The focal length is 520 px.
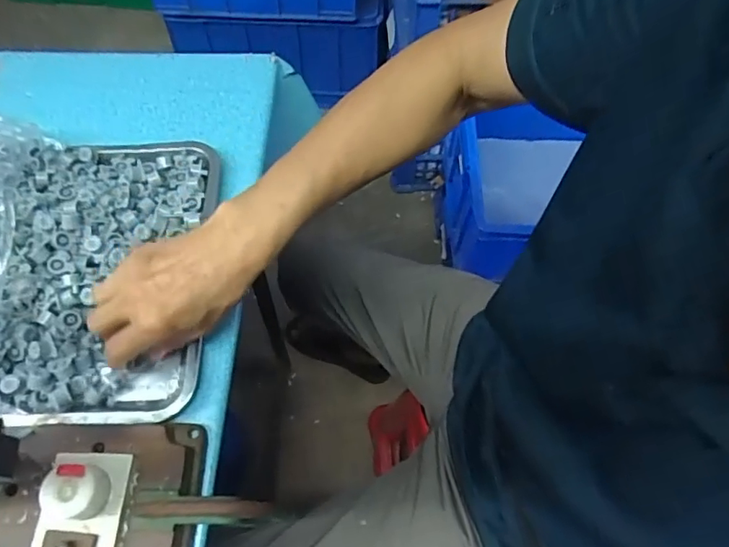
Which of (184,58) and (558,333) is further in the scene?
(184,58)

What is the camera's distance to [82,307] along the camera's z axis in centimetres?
44.4

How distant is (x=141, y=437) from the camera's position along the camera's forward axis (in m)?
0.393

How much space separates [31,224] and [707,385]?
1.690ft

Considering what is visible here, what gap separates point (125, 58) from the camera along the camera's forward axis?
599 millimetres

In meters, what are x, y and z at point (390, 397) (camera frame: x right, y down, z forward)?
(0.060, 0.287, 1.196)

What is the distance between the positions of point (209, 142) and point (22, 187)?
0.596ft

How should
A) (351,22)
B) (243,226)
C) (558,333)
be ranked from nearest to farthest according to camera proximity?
1. (558,333)
2. (243,226)
3. (351,22)

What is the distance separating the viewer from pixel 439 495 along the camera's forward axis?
1.739 ft

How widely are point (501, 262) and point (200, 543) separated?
2.123 feet

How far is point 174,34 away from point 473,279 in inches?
46.75

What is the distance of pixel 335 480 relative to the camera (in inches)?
44.41

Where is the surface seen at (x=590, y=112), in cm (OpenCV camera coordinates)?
(14.3, -10.2, 34.0)

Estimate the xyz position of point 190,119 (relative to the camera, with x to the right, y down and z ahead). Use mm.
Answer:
(-189, -167, 565)

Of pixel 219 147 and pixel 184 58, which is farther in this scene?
pixel 184 58

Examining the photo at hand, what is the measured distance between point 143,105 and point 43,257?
21.9 centimetres

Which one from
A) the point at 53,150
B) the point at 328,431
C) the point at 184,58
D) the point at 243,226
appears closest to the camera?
the point at 243,226

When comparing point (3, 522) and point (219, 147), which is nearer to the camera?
point (3, 522)

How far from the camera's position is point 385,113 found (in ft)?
1.360

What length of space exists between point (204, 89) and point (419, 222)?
89.4cm

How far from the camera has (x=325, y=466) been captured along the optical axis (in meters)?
1.134

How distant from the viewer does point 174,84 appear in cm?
58.8

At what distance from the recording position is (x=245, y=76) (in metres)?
0.595
